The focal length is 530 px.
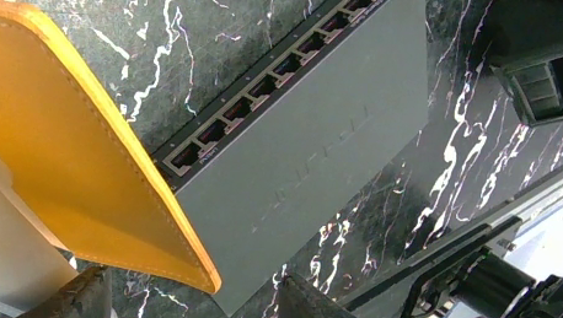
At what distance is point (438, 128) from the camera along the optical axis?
0.40m

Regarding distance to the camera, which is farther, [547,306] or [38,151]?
[547,306]

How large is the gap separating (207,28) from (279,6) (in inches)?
1.49

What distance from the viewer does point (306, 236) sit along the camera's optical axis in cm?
28.4

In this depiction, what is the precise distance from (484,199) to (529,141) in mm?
67

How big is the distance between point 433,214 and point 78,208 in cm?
39.4

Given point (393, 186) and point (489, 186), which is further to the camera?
point (489, 186)

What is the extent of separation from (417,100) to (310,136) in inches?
3.17

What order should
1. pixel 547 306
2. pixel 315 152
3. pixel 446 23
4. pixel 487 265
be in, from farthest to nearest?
pixel 487 265, pixel 547 306, pixel 446 23, pixel 315 152

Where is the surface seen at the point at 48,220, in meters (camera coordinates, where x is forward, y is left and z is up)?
(0.132, 0.061, -0.016)

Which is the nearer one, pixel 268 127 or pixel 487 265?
pixel 268 127

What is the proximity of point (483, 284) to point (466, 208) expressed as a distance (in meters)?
0.10

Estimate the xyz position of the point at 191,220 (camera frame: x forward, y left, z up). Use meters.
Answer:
(0.215, 0.037, -0.025)

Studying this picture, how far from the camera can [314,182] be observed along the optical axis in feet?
0.87

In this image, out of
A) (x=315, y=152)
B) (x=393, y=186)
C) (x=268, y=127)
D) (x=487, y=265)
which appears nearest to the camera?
(x=268, y=127)

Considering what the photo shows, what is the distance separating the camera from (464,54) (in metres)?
0.37

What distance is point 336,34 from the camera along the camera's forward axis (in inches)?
9.17

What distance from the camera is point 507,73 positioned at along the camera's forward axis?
360mm

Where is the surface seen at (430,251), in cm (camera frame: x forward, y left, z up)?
(51.5, -13.7, -8.7)

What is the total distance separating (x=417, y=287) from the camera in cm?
53.5

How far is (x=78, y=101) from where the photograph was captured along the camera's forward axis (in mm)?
91

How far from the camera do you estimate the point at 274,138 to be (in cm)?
22.7

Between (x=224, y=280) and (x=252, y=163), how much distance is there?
2.48 inches
